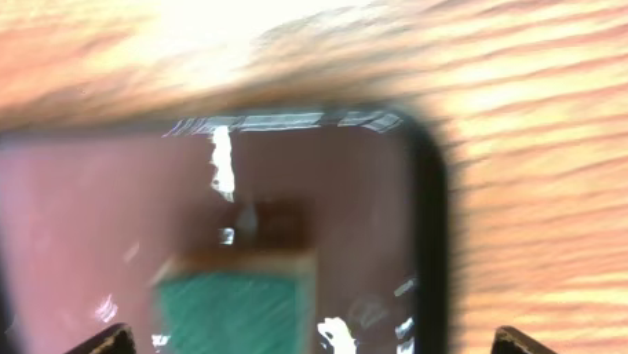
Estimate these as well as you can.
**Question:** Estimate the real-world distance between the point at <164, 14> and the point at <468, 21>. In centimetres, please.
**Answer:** 11.2 centimetres

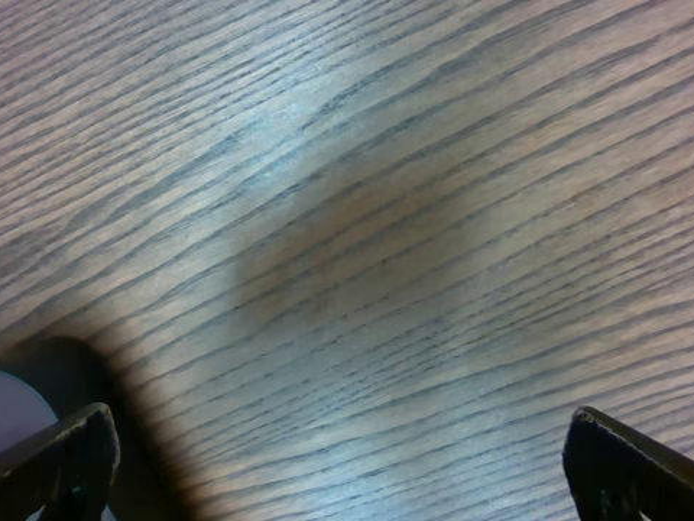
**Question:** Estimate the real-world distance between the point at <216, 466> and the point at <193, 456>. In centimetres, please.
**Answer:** 1.1 centimetres

